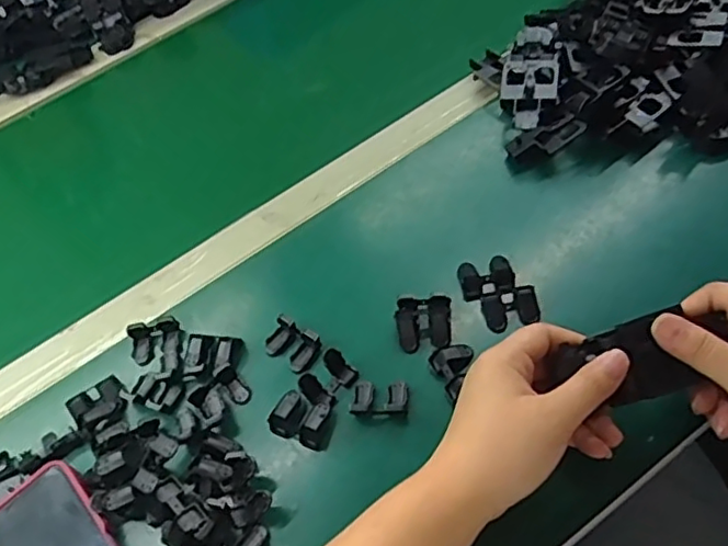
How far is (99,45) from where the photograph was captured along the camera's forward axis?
0.712m

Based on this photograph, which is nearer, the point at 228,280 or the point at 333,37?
the point at 228,280

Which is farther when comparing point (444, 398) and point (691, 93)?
point (691, 93)

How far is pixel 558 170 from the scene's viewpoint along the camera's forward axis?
1.704ft

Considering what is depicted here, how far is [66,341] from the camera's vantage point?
19.75 inches

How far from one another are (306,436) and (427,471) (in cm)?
10.9

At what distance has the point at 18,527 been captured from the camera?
1.334 ft

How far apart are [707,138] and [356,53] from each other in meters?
0.566

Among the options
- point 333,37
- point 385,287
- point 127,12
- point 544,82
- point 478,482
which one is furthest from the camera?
point 333,37

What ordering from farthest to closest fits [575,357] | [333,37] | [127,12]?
[333,37], [127,12], [575,357]

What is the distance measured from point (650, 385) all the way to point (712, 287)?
0.067 m

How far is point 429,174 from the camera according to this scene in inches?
21.07

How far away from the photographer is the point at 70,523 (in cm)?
40.3

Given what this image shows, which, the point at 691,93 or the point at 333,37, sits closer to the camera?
the point at 691,93

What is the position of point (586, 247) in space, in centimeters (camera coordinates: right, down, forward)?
(16.1, -1.9, 47.6)

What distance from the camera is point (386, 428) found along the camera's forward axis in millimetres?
423

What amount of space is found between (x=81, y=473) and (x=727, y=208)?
1.588ft

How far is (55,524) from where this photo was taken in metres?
0.404

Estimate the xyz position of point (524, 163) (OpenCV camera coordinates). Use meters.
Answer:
(0.125, -0.085, 0.513)

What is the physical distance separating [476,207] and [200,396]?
24.8 centimetres

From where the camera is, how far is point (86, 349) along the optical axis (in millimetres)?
493

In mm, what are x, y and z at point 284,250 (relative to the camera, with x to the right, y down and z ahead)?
(-62, -18, 515)

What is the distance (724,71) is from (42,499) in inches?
22.23
